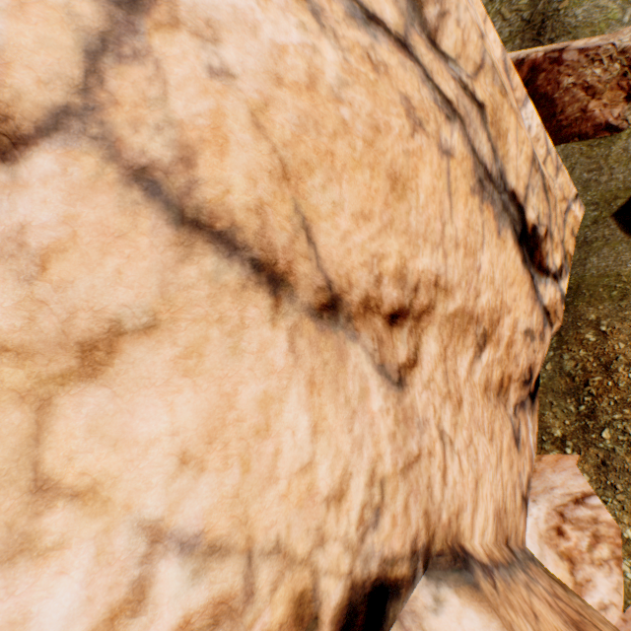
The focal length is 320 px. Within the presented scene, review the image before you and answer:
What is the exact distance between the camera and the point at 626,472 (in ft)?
20.6

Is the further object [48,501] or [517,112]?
[517,112]

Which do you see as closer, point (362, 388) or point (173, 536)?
point (173, 536)

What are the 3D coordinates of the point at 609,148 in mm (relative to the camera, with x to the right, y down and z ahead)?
(9846, -5591, 10555)

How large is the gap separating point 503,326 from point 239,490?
574 cm

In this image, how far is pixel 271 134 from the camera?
2479mm

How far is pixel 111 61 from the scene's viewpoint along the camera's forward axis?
196cm

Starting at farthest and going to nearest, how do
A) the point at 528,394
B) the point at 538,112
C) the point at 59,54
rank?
the point at 538,112
the point at 528,394
the point at 59,54

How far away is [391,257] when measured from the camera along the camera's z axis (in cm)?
350

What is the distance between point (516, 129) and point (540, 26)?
45.4 ft

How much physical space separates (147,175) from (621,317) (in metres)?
10.5

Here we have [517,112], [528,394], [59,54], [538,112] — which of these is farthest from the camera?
[538,112]

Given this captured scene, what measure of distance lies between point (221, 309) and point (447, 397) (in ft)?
11.0

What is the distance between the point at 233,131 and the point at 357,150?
133 centimetres

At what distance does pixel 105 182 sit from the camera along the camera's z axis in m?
1.84

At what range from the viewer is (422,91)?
13.5 feet

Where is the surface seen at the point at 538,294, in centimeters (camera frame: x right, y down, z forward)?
(535, -51, 756)

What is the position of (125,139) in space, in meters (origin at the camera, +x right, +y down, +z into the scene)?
(-1.16, -1.07, 1.93)

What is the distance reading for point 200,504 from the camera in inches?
70.4

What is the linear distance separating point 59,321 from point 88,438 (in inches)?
24.4

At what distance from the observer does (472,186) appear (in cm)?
495

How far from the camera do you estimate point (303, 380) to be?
7.75ft

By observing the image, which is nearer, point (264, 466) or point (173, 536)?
point (173, 536)
